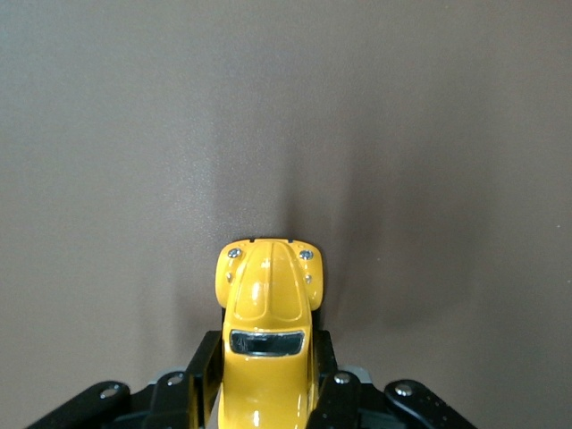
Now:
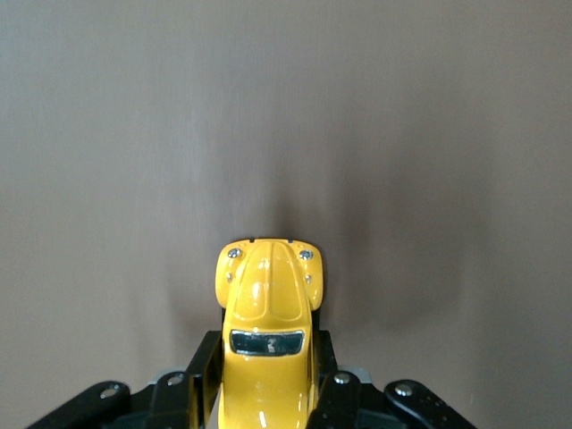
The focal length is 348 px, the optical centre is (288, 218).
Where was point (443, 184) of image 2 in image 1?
[425, 343]
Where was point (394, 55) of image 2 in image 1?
[390, 220]
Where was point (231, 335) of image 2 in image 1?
moved
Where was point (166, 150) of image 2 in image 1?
[164, 285]
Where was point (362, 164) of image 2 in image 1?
[349, 317]
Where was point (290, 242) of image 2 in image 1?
moved
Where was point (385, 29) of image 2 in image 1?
[384, 194]
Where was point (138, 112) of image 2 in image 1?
[141, 246]
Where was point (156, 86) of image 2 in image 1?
[160, 224]
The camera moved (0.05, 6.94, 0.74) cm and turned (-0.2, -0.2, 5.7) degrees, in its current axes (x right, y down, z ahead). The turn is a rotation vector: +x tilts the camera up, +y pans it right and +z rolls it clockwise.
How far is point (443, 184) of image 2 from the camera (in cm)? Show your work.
In image 1: (425, 343)
Lens distortion: small
Without the rotation = (425, 343) rotated by (0.2, 0.2, -5.7) degrees = (438, 328)
Parallax in y = 328 - 184 = 144 px
Pixels from centre = 328 - 218 = 110 px
Depth = (focal length * move down - pixels from centre * move ahead) / parallax = (348 * 6.94 - 110 * 0.74) / 144 = (2415.12 - 81.4) / 144 = 2333.72 / 144 = 16.2 cm
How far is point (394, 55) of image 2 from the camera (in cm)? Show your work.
In image 1: (390, 220)
Lens distortion: small
Without the rotation = (390, 220) rotated by (0.2, 0.2, -5.7) degrees = (391, 209)
Parallax in y = 209 - 55 = 154 px
Pixels from centre = 209 - 218 = -9 px
Depth = (focal length * move down - pixels from centre * move ahead) / parallax = (348 * 6.94 - (-9) * 0.74) / 154 = (2415.12 - (-6.66)) / 154 = 2421.78 / 154 = 15.7 cm
